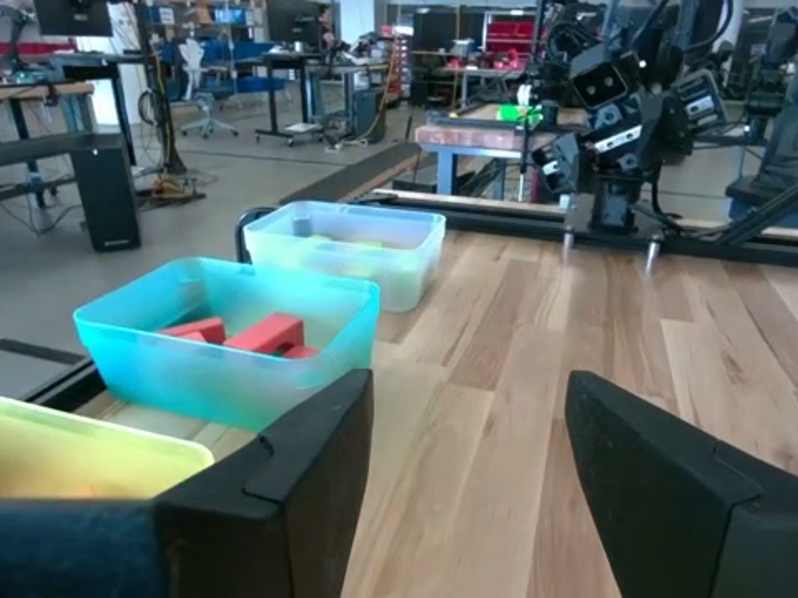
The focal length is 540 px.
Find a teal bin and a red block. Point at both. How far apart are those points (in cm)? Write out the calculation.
Teal bin: pixel (233, 387), depth ~ 33.7 cm
Red block: pixel (273, 334), depth ~ 41.1 cm
Difference across the image ~ 2.9 cm
Depth difference = 41.1 - 33.7 = 7.4 cm
Distance = sqrt(difference across the image**2 + depth difference**2) = sqrt(2.9**2 + 7.4**2) = 7.9 cm
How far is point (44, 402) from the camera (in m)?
0.35
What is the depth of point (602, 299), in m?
0.56
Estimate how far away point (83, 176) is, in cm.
301.7
